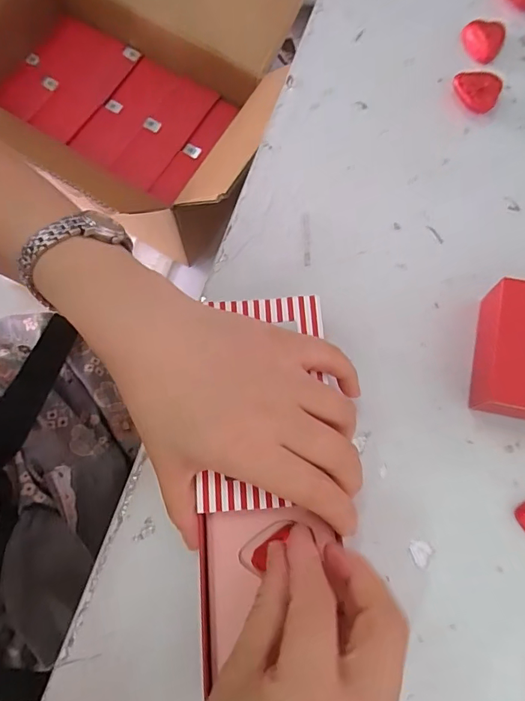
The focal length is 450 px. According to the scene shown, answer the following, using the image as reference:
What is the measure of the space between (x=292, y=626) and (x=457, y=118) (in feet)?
1.125

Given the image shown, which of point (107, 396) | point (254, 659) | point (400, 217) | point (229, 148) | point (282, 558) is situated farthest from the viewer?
point (229, 148)

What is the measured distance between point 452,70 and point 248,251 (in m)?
0.209

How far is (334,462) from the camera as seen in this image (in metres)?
0.220

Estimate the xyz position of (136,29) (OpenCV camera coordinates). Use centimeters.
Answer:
(-19.6, -49.9, 70.2)

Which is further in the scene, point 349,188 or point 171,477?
point 349,188

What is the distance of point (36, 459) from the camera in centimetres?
36.2

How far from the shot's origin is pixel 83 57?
723mm

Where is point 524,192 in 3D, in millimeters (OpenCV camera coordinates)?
(186, -112, 320)

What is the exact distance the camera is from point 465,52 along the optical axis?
1.108 ft

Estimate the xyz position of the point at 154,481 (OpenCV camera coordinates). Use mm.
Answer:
(-65, 79, 271)

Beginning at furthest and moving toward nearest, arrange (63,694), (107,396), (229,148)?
(229,148), (107,396), (63,694)

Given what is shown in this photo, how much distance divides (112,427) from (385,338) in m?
0.288

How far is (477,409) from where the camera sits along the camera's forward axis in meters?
0.284

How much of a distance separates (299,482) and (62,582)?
23.6 cm

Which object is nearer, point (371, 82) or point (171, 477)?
point (171, 477)

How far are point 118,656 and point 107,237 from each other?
0.228 meters

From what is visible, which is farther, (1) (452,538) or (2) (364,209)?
(2) (364,209)

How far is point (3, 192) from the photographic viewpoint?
0.800 ft

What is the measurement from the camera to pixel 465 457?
279 millimetres

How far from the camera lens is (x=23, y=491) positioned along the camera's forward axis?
34.2 cm

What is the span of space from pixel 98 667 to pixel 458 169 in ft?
1.274

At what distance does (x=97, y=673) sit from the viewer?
0.808 ft
